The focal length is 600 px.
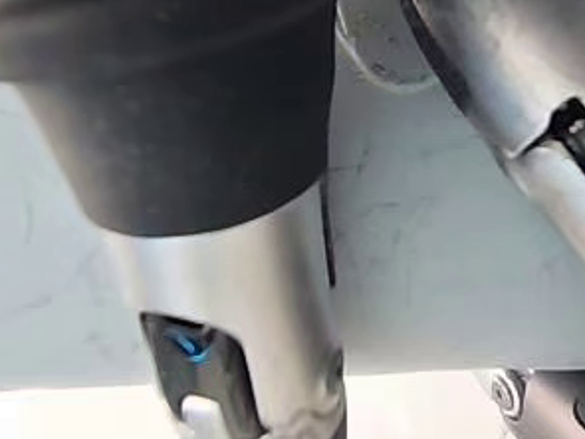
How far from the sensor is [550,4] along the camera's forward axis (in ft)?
0.190

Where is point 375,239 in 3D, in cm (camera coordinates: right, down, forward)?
(1.1, 0.3, 8.2)

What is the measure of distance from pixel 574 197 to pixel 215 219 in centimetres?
3.9

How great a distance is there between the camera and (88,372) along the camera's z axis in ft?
0.300

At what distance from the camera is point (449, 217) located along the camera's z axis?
0.079 meters

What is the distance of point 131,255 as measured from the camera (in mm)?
68

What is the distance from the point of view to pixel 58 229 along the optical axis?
8.1cm

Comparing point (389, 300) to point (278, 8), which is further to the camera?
point (389, 300)

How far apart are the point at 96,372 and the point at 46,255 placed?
0.78 inches

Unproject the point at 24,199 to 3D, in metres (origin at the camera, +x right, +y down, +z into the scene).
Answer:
(-0.035, -0.003, 0.080)

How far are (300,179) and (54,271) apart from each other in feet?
0.129

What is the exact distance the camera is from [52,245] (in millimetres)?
82

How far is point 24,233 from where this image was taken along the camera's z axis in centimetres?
8.2

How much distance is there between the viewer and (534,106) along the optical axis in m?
0.060

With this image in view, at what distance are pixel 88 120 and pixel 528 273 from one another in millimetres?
60

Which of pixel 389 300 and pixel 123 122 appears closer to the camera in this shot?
pixel 123 122

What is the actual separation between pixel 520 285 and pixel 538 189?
0.072ft

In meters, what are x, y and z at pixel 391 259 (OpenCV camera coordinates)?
(0.014, 0.005, 0.083)

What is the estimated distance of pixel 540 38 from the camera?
58 mm
